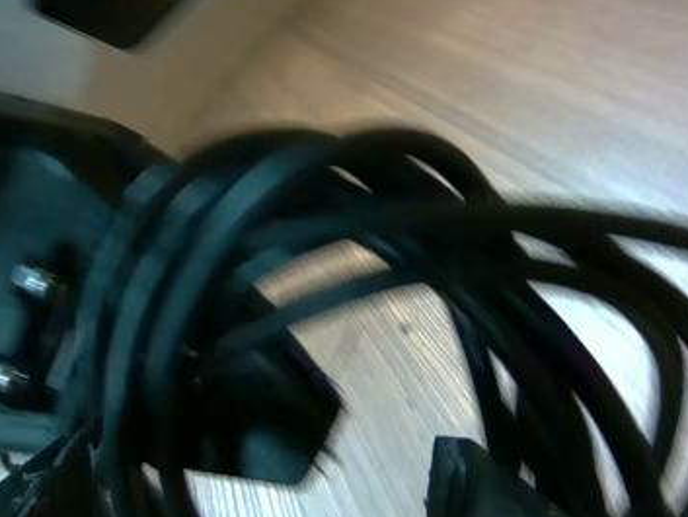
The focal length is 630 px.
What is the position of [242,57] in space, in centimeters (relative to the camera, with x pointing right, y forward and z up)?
(-14.4, 87.2, 28.3)

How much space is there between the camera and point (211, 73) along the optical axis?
869mm

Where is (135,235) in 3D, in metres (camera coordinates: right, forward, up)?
(-0.035, 0.104, 0.004)

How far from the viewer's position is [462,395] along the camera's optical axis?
391 mm

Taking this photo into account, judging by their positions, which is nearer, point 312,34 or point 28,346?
point 28,346

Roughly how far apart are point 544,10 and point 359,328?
29.7 cm

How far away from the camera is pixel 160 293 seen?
10.2 cm

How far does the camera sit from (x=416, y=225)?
9.8 centimetres

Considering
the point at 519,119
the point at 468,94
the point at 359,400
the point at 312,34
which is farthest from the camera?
the point at 312,34

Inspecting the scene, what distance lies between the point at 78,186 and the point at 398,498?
32.4 cm

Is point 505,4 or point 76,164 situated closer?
point 76,164

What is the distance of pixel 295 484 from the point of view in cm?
12.0

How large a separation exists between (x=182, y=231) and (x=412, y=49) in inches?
22.20

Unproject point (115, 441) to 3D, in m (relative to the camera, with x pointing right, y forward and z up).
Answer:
(-0.037, 0.101, -0.030)

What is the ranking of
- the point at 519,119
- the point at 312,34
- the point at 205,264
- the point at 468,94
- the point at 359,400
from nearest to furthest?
the point at 205,264
the point at 359,400
the point at 519,119
the point at 468,94
the point at 312,34

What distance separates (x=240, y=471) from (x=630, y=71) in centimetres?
41.3

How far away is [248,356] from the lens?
0.375 ft

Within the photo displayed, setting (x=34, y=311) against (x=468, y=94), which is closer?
(x=34, y=311)

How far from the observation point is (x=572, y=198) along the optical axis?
416 mm

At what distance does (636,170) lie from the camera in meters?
0.40

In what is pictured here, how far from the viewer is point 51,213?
11.0 cm

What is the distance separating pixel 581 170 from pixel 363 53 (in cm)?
32.8

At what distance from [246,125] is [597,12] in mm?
420
